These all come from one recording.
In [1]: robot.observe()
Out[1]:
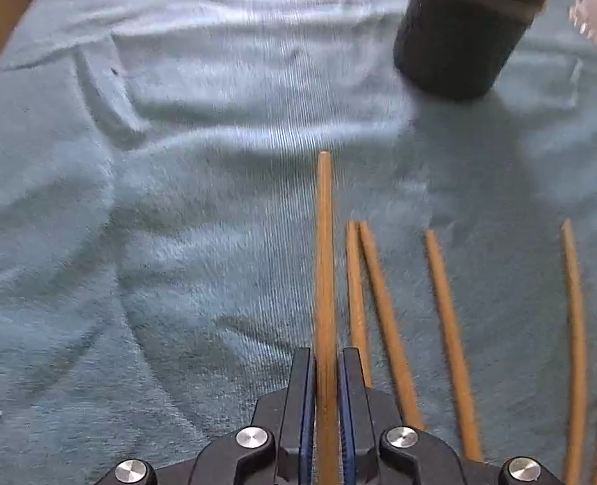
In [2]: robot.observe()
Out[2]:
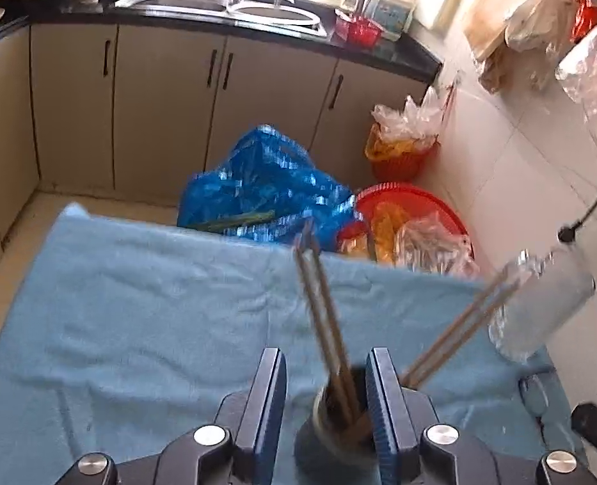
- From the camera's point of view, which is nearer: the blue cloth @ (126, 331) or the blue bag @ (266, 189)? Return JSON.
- {"answer": "blue cloth"}
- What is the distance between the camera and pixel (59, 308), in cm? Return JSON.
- {"answer_cm": 35.6}
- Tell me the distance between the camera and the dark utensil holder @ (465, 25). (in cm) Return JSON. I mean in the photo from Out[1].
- {"answer_cm": 18.2}
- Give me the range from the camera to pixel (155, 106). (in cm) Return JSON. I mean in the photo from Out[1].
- {"answer_cm": 21.0}
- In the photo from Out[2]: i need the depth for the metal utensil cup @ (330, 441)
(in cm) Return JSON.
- {"answer_cm": 25.6}
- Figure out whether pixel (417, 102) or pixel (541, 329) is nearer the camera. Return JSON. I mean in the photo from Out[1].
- {"answer": "pixel (541, 329)"}
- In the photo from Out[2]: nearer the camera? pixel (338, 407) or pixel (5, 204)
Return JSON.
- {"answer": "pixel (338, 407)"}
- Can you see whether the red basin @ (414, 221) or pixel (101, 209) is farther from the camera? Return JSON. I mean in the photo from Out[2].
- {"answer": "pixel (101, 209)"}
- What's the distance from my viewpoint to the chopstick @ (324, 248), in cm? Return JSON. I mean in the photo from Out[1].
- {"answer_cm": 18.4}
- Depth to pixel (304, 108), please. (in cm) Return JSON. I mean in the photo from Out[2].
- {"answer_cm": 129.9}
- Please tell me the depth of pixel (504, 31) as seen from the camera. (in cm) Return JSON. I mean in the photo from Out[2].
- {"answer_cm": 71.5}
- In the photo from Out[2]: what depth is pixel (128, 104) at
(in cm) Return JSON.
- {"answer_cm": 123.6}
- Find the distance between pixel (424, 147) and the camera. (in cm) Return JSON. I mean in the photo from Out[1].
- {"answer_cm": 21.6}
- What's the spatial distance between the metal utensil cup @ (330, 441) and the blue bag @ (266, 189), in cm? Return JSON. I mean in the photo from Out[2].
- {"answer_cm": 61.6}
